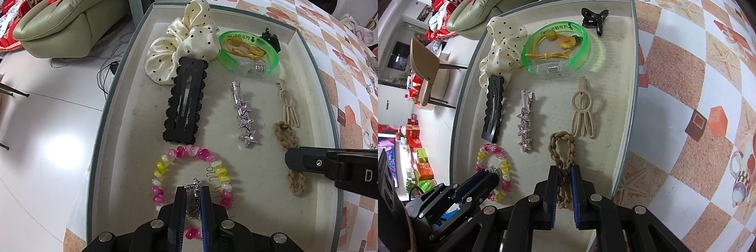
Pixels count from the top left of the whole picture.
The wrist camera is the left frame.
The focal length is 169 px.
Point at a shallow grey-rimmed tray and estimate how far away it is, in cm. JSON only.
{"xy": [105, 125], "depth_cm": 11.3}
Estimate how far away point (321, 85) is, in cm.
13.9
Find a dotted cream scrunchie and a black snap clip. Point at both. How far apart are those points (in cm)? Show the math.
Dotted cream scrunchie: pixel (181, 44), depth ~ 13.2 cm
Black snap clip: pixel (185, 104), depth ~ 14.0 cm
Difference across the image ~ 5.7 cm
Depth difference = 14.0 - 13.2 = 0.8 cm
Distance = sqrt(difference across the image**2 + depth difference**2) = sqrt(5.7**2 + 0.8**2) = 5.8 cm
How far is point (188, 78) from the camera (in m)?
0.14
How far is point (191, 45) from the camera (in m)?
0.13
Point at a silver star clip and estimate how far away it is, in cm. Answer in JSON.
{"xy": [244, 117], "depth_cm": 14.2}
